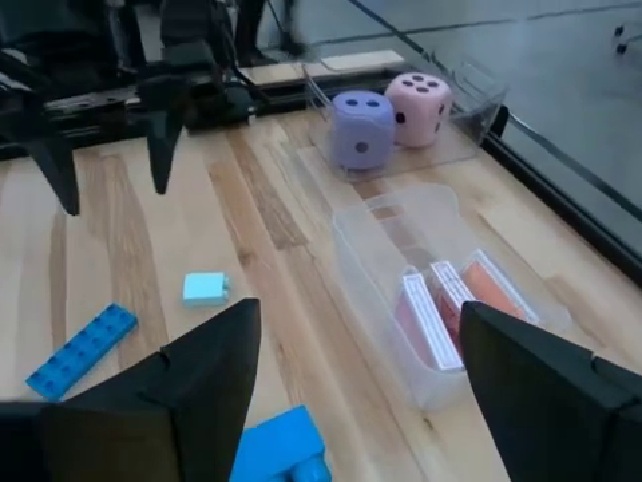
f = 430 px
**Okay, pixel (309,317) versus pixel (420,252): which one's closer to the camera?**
Pixel (309,317)

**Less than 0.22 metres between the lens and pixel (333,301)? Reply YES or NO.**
NO

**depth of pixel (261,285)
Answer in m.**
0.460 metres

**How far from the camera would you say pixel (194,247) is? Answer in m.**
0.496 metres

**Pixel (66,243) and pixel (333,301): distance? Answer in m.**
0.311 metres

